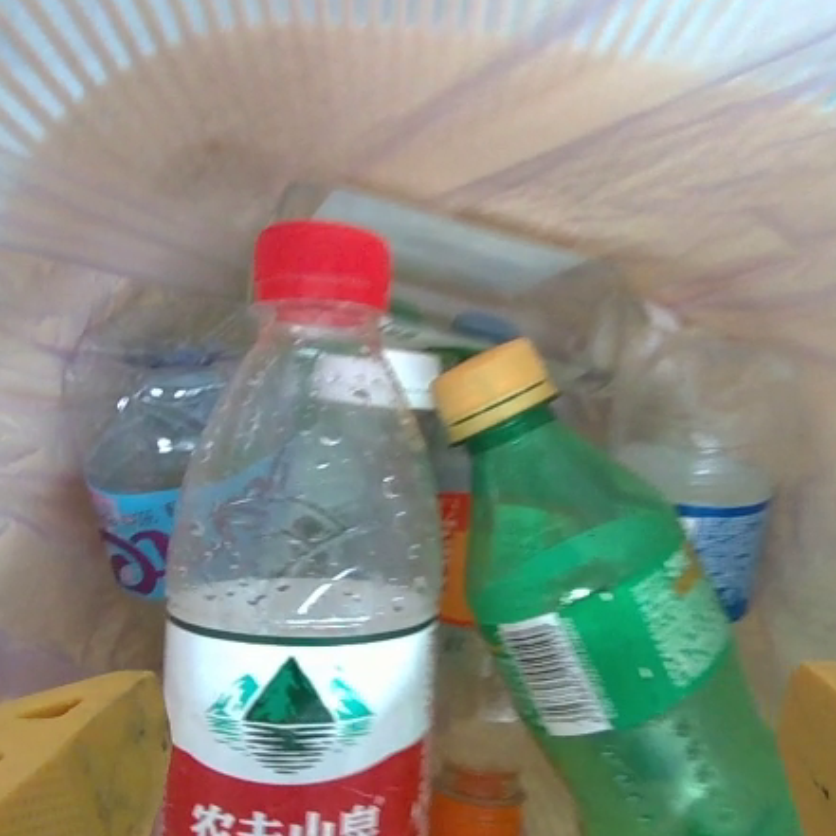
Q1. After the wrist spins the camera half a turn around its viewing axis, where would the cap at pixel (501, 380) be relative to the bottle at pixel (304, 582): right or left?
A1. left

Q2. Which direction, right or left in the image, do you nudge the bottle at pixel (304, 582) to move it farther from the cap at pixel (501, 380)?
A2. left

